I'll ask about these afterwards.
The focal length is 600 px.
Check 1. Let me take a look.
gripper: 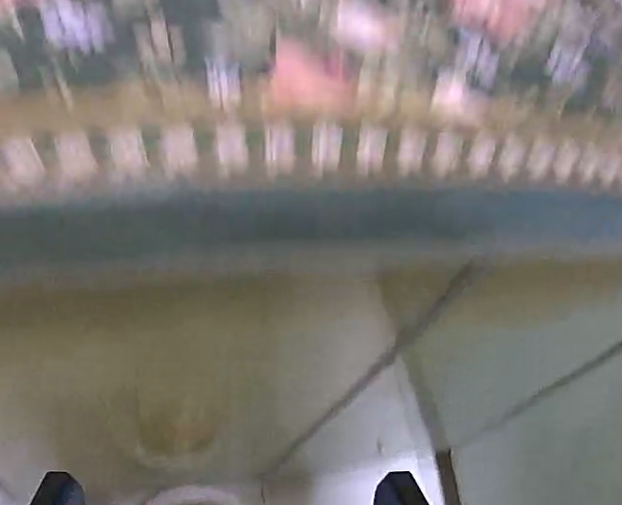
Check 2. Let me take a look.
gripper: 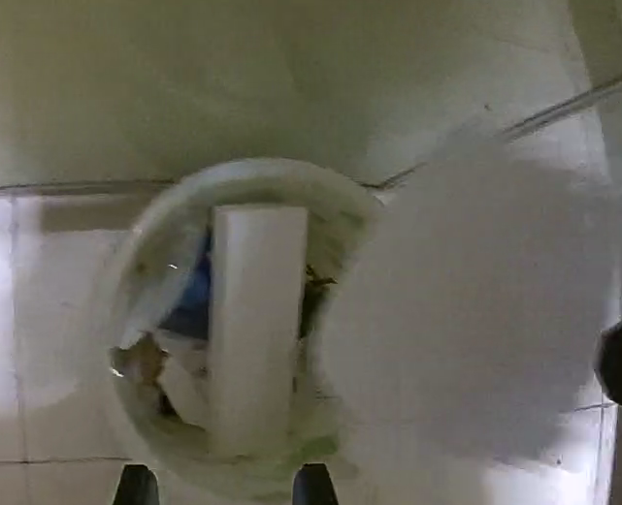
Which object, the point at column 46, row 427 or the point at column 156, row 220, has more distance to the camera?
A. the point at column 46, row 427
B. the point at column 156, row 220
A. the point at column 46, row 427

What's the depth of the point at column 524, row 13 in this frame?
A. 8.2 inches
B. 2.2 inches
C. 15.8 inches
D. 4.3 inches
A. 8.2 inches

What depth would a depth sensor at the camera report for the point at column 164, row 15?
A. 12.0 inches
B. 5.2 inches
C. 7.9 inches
C. 7.9 inches

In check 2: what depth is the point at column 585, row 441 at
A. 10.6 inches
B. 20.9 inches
B. 20.9 inches

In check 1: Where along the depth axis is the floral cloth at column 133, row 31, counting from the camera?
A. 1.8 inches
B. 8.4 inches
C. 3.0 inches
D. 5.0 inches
B. 8.4 inches

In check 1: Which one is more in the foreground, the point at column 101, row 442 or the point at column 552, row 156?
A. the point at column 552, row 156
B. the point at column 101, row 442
A. the point at column 552, row 156

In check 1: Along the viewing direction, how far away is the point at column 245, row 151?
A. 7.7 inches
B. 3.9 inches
A. 7.7 inches

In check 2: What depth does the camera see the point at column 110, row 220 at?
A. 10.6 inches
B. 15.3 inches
B. 15.3 inches

